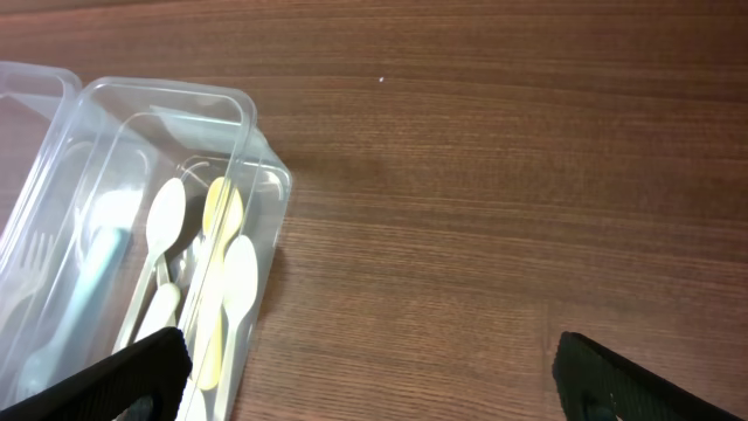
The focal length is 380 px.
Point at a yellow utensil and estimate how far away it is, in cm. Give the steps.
Position in the image: (208, 337)
Opposite edges: (198, 386), (226, 192)
Size in the image = √((226 − 198)² + (386 − 192)²) = 196 px
Real size ≈ 13.9 cm
Distance from the camera = focal length × real size ÷ size in the image = 380 × 13.9 ÷ 196 = 26.9 cm
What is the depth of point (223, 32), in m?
0.38
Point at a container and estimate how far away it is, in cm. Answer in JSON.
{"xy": [144, 132], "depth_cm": 29.6}
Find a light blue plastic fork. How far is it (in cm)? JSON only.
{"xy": [42, 363], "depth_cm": 29.9}
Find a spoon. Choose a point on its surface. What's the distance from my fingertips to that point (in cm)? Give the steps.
Where the fingertips would meet: pixel (369, 348), depth ≈ 9.5 cm
Spoon: pixel (170, 200), depth ≈ 30.5 cm
Ahead = object depth − fingertip depth = 30.5 − 9.5 = 21.0 cm
Right of the fingertips ≈ -16.2 cm
Down from the fingertips ≈ -4.2 cm
Total distance = √(ahead² + right² + down²) = √(21.0² + (-16.2)² + (-4.2)²) = 26.9 cm
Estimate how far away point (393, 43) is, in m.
0.34
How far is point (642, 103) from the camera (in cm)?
28.8
